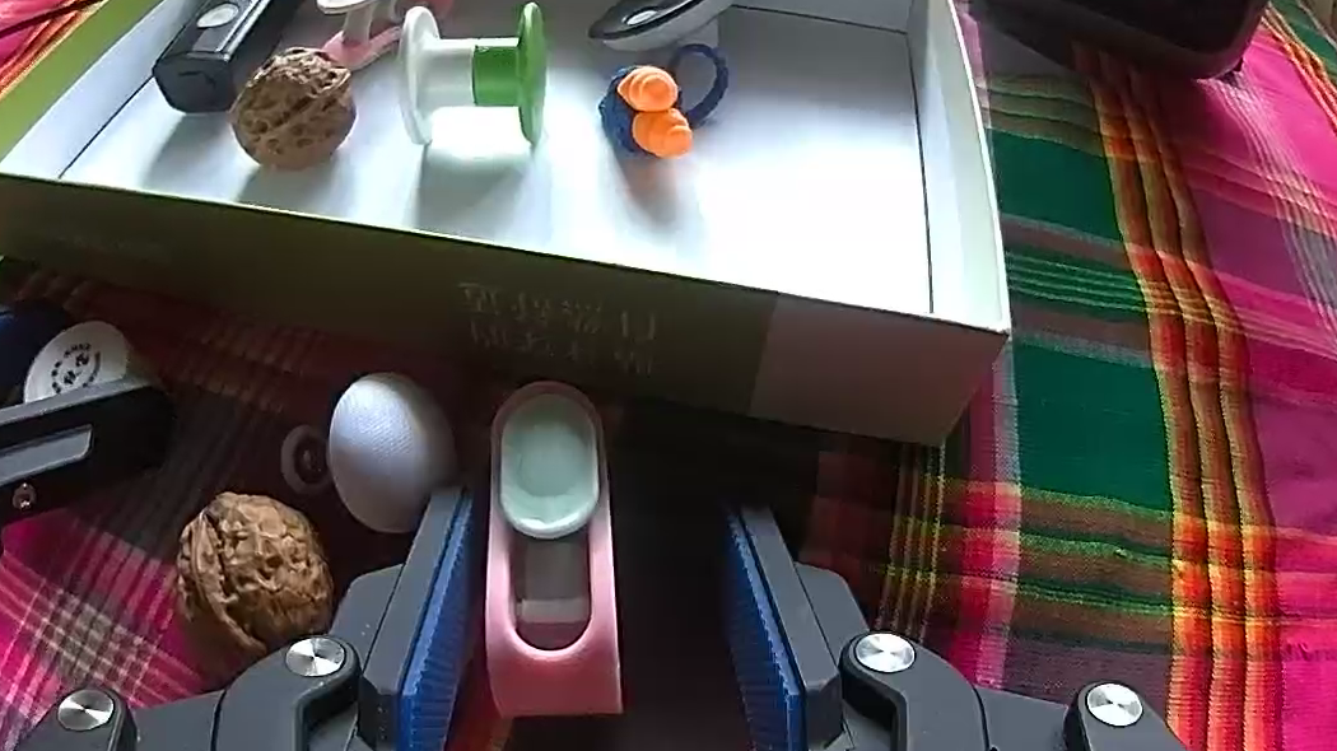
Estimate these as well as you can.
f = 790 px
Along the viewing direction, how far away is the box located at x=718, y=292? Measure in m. 0.114 m
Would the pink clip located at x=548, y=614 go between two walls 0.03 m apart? yes
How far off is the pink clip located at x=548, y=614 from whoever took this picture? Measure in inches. 3.9 in
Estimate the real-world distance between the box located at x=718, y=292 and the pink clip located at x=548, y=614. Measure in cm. 5.2 cm
